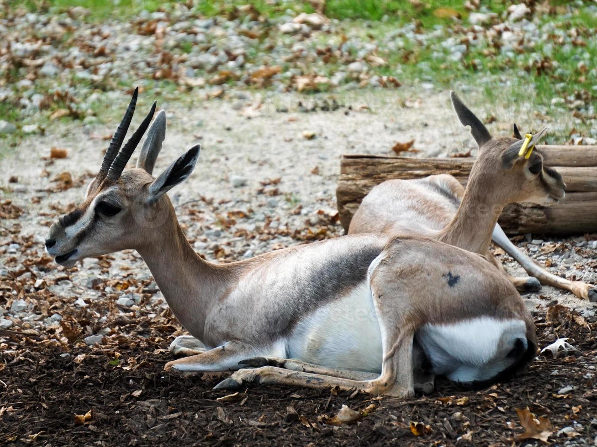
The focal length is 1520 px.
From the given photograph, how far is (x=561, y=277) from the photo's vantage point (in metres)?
13.1

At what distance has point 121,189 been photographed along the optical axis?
10058 millimetres

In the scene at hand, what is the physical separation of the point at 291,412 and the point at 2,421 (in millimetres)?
1831

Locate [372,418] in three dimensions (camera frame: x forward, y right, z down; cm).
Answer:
(824, 40, 106)

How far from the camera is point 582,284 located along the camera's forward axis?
12157 mm

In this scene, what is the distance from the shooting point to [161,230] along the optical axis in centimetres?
1026

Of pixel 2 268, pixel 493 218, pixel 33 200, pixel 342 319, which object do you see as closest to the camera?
pixel 342 319

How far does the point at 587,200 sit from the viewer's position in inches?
553

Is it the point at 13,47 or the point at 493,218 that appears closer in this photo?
the point at 493,218

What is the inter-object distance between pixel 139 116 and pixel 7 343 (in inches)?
474

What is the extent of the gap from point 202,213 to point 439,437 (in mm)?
9939

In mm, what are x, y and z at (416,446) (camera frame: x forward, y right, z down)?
(7666, 598, 1131)

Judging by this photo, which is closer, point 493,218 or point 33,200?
point 493,218

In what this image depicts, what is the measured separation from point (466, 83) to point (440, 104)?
1.06 meters

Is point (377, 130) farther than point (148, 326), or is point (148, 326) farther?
point (377, 130)

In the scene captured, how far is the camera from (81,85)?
2514 centimetres

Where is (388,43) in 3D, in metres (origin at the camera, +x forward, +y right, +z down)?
(25.48, 1.51, -3.04)

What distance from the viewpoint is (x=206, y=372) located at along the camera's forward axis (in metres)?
9.77

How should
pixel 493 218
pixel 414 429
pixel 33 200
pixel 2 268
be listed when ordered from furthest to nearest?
pixel 33 200, pixel 2 268, pixel 493 218, pixel 414 429

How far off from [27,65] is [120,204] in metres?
17.0

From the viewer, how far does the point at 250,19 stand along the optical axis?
2767 cm

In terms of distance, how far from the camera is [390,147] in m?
19.2

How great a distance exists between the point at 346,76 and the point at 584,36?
3840 mm
